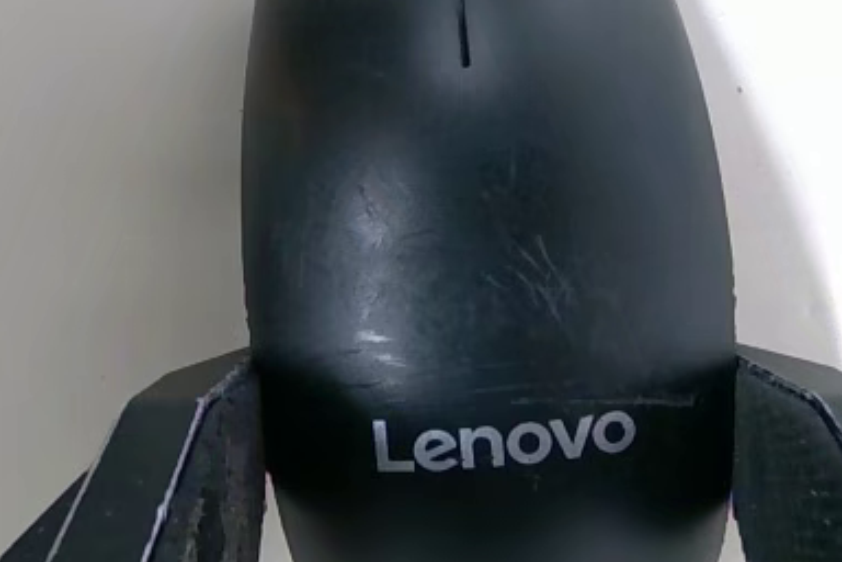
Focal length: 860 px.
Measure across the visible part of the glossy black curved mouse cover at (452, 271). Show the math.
Real size ≈ 5.4 cm
Edge pixels: (245, 286), (729, 253)
Apparent size = √((729 − 245)² + (286 − 253)²) = 485 px
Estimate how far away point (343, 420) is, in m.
0.09
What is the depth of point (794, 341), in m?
0.12
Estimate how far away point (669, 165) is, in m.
0.09
